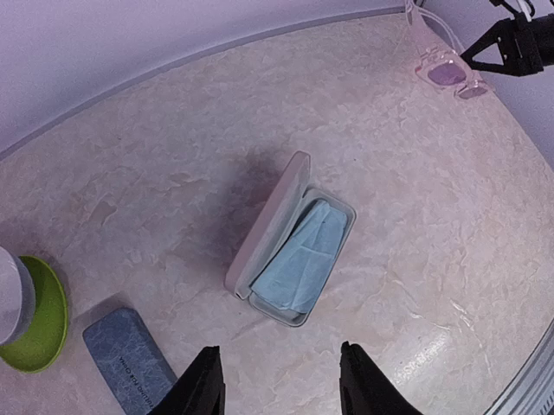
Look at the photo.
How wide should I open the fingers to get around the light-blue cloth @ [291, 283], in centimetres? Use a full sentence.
The breadth of the light-blue cloth @ [291, 283] is about 6.1 centimetres.
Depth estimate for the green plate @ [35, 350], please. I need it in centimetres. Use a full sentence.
The green plate @ [35, 350] appears at a camera distance of 26.6 centimetres.
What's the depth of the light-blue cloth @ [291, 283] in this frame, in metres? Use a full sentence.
Along the camera's viewing axis, the light-blue cloth @ [291, 283] is 0.337 metres out.
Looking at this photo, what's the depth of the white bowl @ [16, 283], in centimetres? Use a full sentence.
Along the camera's viewing axis, the white bowl @ [16, 283] is 23.8 centimetres out.
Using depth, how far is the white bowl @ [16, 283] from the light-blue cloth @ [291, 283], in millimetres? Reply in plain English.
Straight-line distance, the white bowl @ [16, 283] to the light-blue cloth @ [291, 283]: 314 millimetres.
